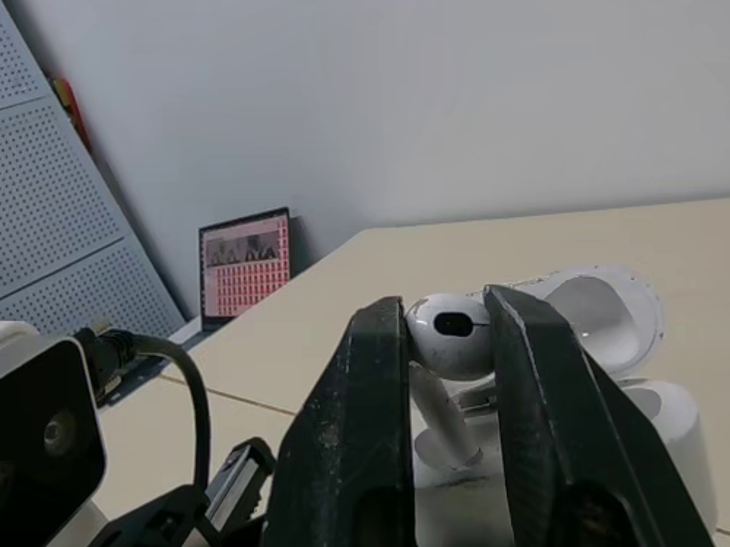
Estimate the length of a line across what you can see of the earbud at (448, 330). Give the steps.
Actual size ≈ 1.4 cm
Opposite edges: (448, 293), (448, 378)
Size in pixels = 378 − 293 = 85 px
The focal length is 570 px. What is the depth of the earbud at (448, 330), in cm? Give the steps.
Depth = focal length × actual size ÷ size in pixels = 570 × 1.4 ÷ 85 = 9.4 cm
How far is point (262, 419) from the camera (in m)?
0.489
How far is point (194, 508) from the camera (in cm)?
14.4
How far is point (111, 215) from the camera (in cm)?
132.2
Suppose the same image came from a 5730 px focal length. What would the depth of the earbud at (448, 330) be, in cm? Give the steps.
Depth = focal length × actual size ÷ size in pixels = 5730 × 1.4 ÷ 85 = 94.4 cm
